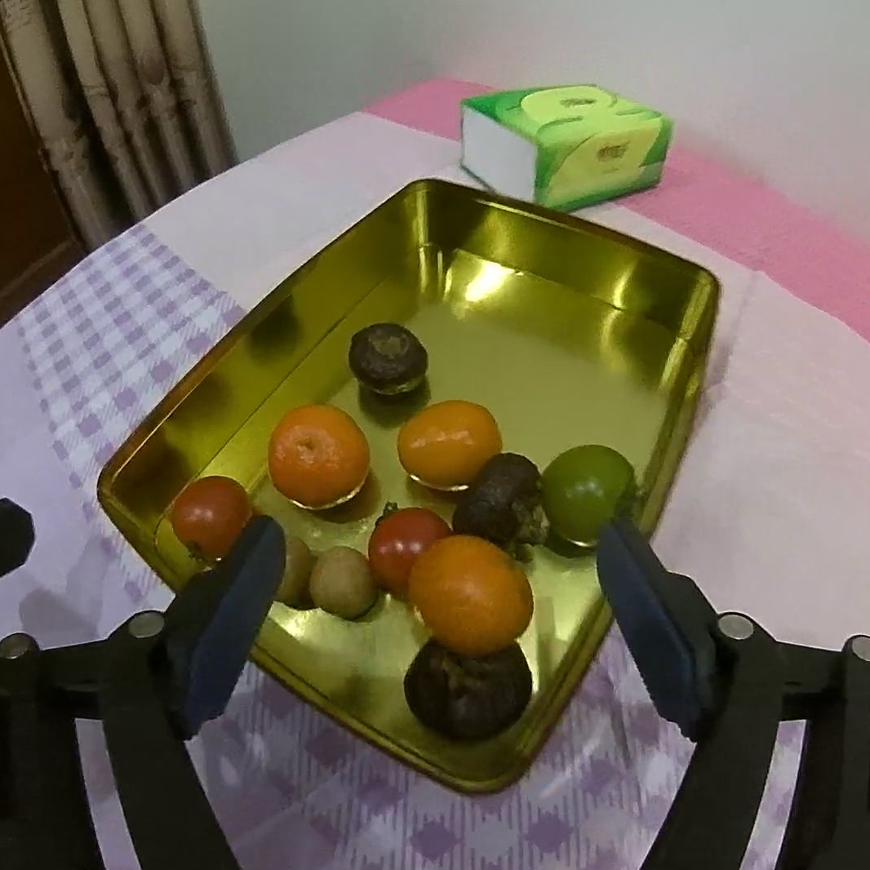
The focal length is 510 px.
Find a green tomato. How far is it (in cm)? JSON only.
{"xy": [588, 486], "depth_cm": 16.8}
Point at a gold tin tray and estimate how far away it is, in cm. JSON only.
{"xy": [579, 331], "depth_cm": 25.4}
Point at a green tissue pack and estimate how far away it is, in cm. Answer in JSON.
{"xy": [557, 147], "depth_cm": 28.2}
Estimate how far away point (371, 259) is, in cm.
26.3
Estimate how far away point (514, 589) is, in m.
0.13
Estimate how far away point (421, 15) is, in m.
0.49
